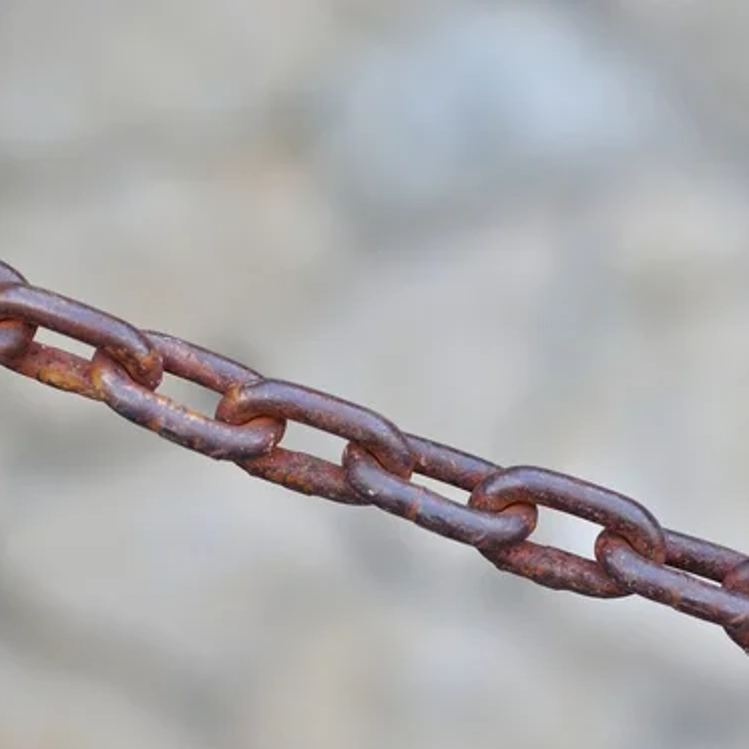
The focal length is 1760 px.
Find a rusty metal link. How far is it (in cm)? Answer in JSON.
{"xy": [322, 420], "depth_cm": 35.2}
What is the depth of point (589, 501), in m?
0.354
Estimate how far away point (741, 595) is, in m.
0.361
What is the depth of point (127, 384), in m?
0.352
